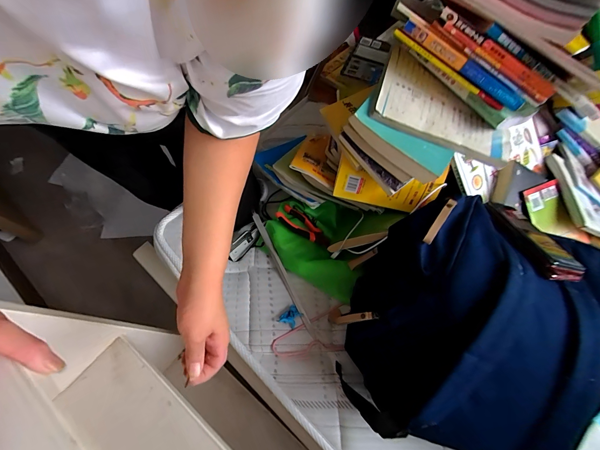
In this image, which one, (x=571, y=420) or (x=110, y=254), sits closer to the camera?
(x=571, y=420)

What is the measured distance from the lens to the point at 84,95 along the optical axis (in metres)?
0.218

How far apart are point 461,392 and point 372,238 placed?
0.840 ft

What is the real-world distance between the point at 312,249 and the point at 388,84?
35.0 centimetres

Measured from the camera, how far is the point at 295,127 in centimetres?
79.1

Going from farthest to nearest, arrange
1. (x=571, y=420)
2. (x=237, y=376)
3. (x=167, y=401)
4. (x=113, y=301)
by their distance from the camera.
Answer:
(x=113, y=301), (x=237, y=376), (x=167, y=401), (x=571, y=420)

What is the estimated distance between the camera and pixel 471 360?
368 mm

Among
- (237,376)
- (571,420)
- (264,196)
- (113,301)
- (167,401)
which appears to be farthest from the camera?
(113,301)

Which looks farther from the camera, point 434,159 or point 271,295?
point 271,295

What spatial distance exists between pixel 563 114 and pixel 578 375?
652 mm

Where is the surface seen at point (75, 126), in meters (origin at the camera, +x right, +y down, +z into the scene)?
(-0.200, -0.088, 0.246)

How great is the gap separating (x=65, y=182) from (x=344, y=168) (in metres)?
1.263

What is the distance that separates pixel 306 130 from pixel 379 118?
0.356 metres

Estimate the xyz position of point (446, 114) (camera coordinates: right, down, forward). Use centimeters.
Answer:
(24.3, -18.3, 45.9)

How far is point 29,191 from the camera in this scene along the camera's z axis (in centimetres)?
130.1

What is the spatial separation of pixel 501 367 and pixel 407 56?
1.652 ft

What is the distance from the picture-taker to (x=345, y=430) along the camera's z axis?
48.7 centimetres

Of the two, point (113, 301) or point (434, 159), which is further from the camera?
point (113, 301)

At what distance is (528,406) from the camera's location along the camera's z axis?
38.2cm

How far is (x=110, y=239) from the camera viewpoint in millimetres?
1132

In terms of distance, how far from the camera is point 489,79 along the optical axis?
1.376 ft

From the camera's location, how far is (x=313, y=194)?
60.8cm

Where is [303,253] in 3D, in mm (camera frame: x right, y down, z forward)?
(7, 63, 617)
